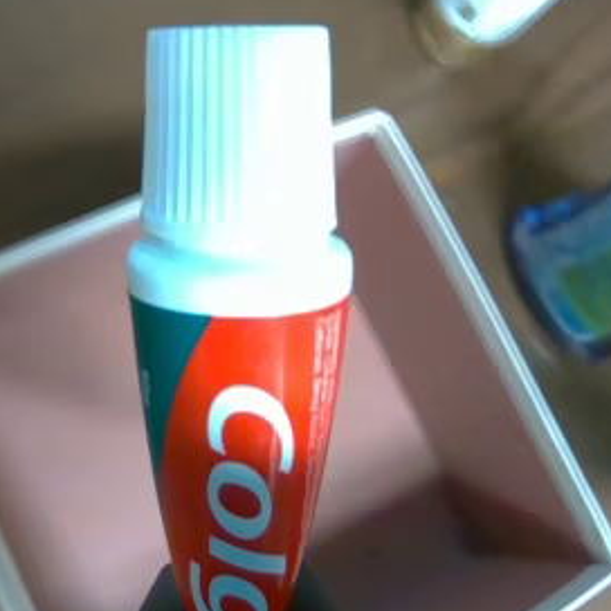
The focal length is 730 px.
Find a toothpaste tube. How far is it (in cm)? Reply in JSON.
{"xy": [239, 261], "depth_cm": 6.0}
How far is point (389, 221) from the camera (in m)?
0.292
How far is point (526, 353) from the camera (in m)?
0.375
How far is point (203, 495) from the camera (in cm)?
6.5
